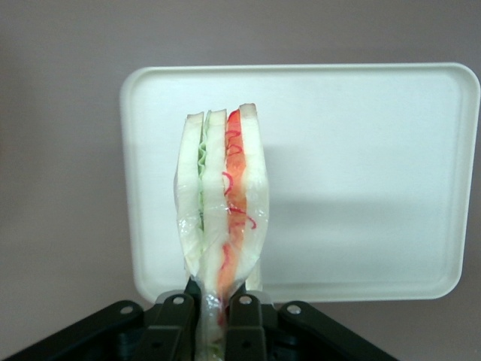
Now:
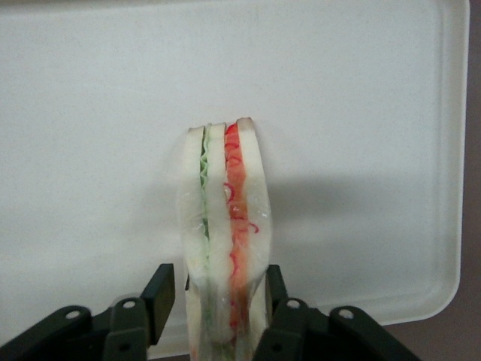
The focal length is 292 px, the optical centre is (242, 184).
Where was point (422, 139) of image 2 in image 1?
[441, 174]
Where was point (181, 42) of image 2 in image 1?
[289, 100]
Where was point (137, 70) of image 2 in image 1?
[259, 115]
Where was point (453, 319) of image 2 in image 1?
[454, 303]
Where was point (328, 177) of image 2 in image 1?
[374, 194]
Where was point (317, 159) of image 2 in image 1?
[368, 181]
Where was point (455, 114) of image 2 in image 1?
[467, 159]
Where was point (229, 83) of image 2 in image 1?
[316, 127]
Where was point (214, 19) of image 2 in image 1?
[312, 87]
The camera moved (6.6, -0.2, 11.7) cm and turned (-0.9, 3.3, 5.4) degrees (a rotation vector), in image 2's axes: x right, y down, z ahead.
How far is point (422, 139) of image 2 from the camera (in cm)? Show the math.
Same point in image 1: (441, 174)
Lens distortion: small
Corrected for the turn = (441, 174) rotated by (0.9, -3.3, -5.4) degrees = (416, 153)
Disparity in y = 153 - 139 = 14 px
Pixels from centre = 153 - 184 = -31 px
Depth = (focal length * move down - pixels from centre * move ahead) / disparity = (292 * (-0.2) - (-31) * 11.7) / 14 = (-58.4 - (-362.7)) / 14 = 304.3 / 14 = 21.7 cm
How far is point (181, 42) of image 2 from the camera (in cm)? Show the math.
Same point in image 1: (289, 100)
Lens distortion: small
Corrected for the turn = (289, 100) rotated by (0.9, -3.3, -5.4) degrees = (264, 92)
Disparity in x = 264 - 181 = 83 px
Pixels from centre = 264 - 242 = 22 px
Depth = (focal length * move right - pixels from centre * move ahead) / disparity = (292 * 6.6 - 22 * 11.7) / 83 = (1927.2 - 257.4) / 83 = 1669.8 / 83 = 20.1 cm
